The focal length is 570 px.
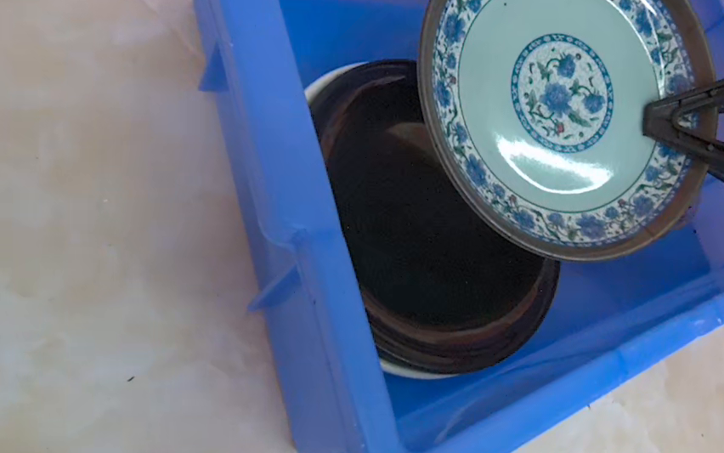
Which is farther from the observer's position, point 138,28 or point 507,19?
point 138,28

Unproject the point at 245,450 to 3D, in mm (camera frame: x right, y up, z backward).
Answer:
(-42, -80, -244)

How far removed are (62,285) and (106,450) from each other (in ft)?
0.189

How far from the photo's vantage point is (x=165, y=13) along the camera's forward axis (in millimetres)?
290

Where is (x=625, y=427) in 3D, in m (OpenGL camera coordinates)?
(0.155, -0.109, -0.325)

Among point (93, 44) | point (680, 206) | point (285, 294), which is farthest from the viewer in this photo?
point (93, 44)

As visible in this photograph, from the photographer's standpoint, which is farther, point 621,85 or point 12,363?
point 621,85

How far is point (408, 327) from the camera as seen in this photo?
0.254 metres

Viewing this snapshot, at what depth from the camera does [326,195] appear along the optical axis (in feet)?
0.596

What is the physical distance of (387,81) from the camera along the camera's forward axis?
0.286m

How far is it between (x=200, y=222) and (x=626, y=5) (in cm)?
22.4

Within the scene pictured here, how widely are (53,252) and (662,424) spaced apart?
0.330 metres

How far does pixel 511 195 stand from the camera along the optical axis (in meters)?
0.249

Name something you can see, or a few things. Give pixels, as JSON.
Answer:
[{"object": "glossy black round plate", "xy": [426, 234]}]

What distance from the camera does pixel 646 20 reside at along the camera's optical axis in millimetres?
260

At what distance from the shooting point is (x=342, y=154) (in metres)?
0.268

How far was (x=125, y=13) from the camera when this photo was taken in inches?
11.08

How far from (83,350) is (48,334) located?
0.041 feet
